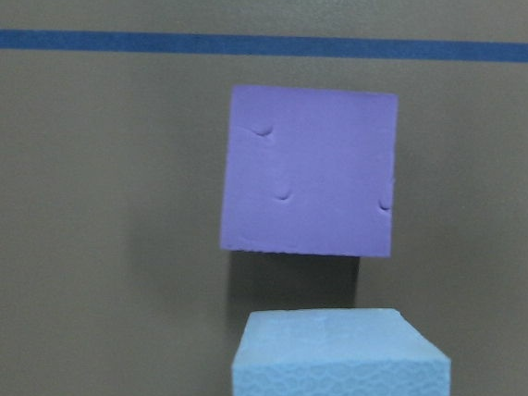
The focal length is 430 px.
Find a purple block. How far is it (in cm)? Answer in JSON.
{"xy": [311, 169], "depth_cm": 15.2}
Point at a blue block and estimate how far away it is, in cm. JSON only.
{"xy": [341, 374], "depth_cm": 11.2}
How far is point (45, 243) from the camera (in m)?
0.210
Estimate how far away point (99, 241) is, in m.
0.210
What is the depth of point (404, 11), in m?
0.218
